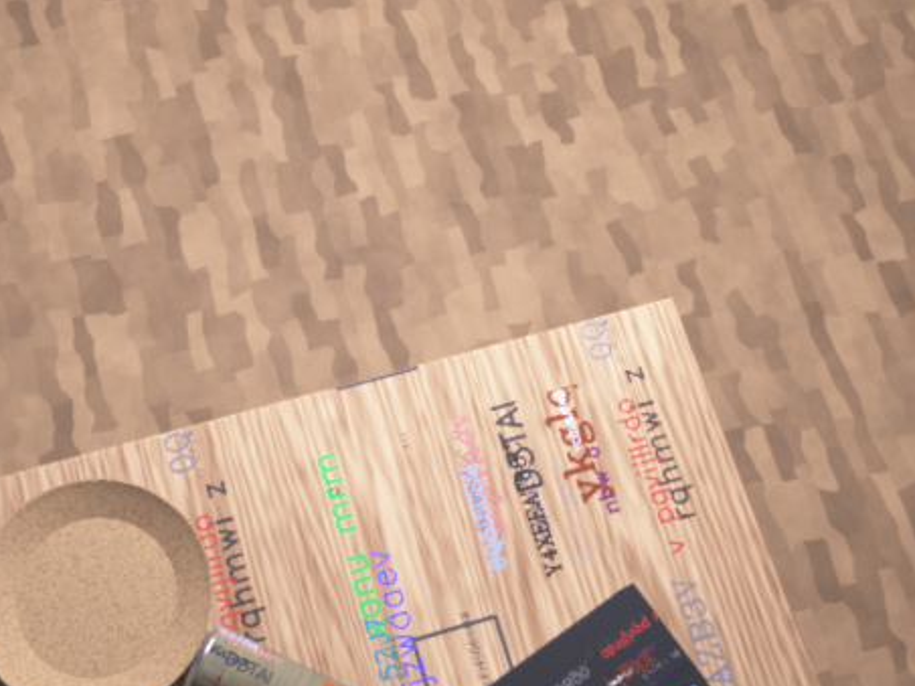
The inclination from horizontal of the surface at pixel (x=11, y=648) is 27°.
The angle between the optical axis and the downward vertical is 20°.
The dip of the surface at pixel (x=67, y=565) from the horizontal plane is 0°.
